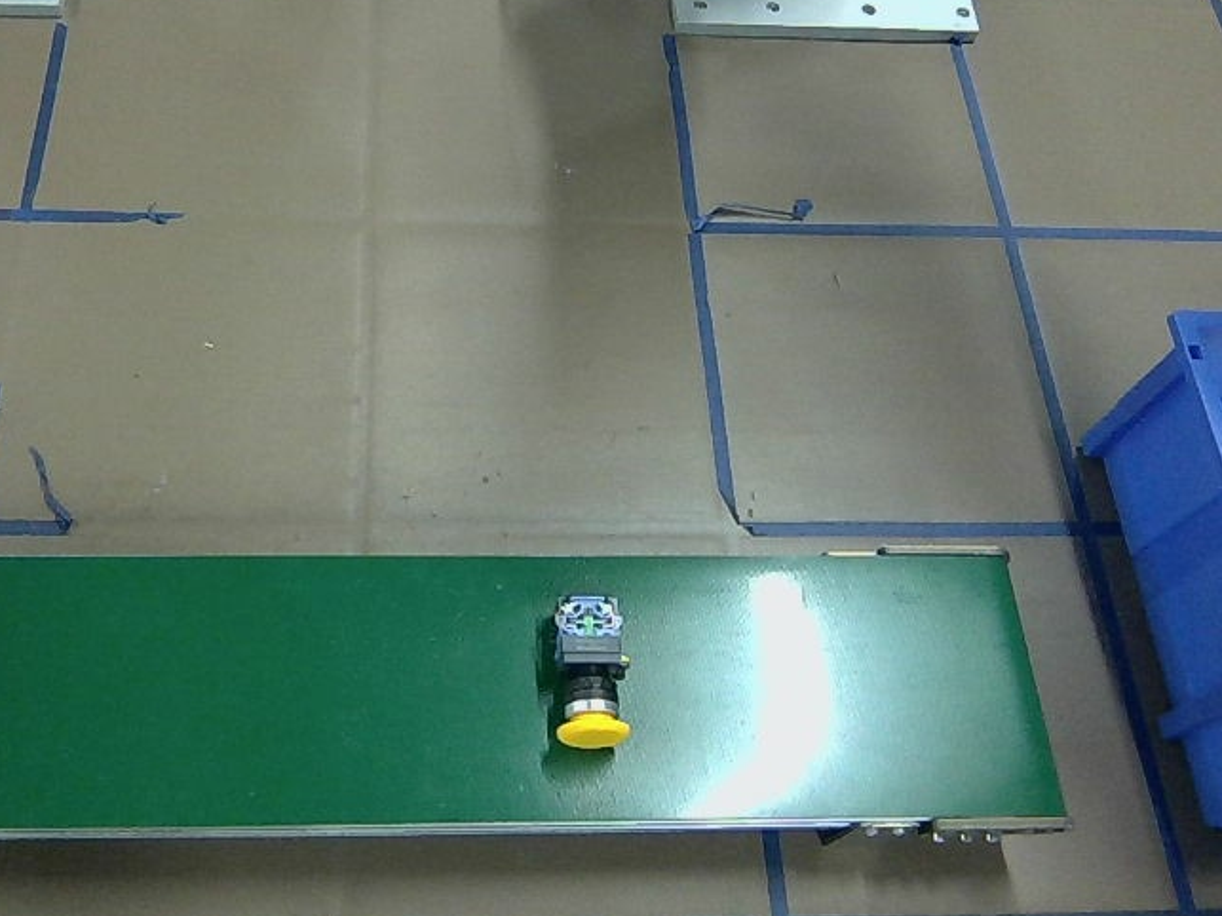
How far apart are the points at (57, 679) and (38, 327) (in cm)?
27.8
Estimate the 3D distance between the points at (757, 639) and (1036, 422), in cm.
29.6
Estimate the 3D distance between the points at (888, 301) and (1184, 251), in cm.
23.7
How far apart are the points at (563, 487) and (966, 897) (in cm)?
33.5
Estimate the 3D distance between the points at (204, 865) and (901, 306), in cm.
60.1
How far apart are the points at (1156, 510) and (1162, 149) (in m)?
0.35
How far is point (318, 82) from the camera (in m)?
1.03
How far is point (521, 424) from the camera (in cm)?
89.5
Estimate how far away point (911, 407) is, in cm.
91.7
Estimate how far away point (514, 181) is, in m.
0.99
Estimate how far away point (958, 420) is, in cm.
91.6
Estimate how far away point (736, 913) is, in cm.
75.1
